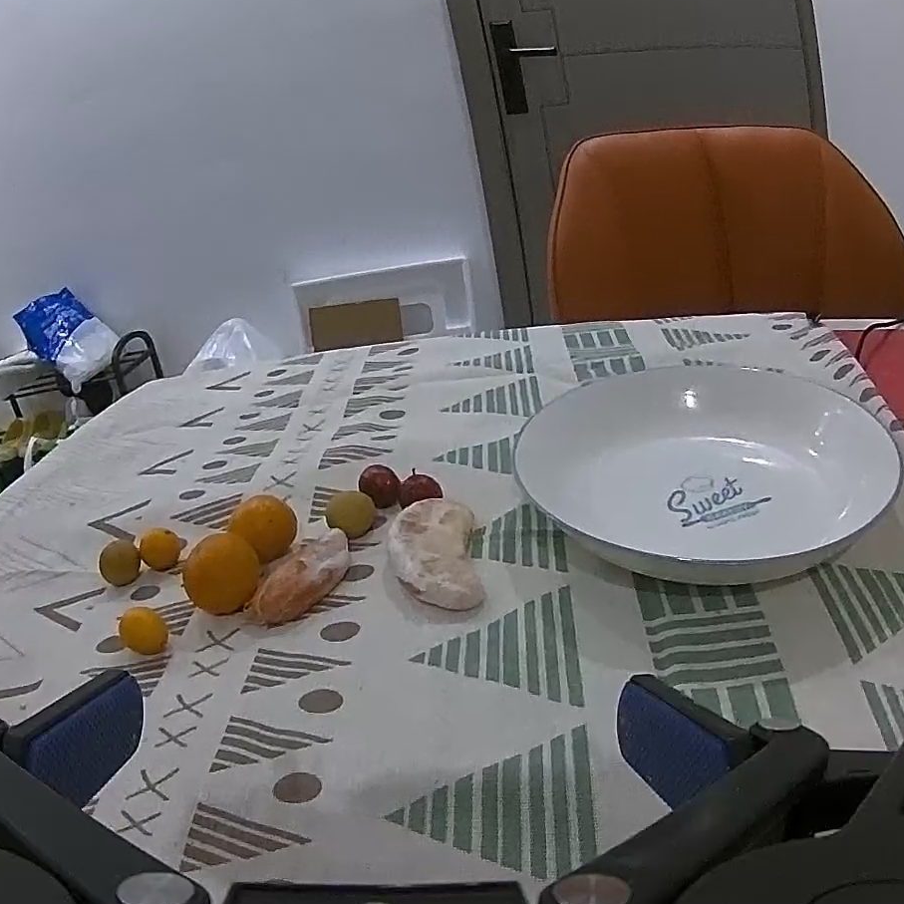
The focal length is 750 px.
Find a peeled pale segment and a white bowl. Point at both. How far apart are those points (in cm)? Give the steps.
Peeled pale segment: at (430, 536), depth ≈ 37.8 cm
White bowl: at (684, 473), depth ≈ 39.4 cm
Difference in the image plane ≈ 14.9 cm
Depth difference = 39.4 - 37.8 = 1.6 cm
Distance = √(difference in the image plane² + depth difference²) = √(14.9² + 1.6²) = 15.0 cm
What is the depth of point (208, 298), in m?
2.002
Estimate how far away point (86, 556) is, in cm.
45.9
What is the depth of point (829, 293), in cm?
77.4
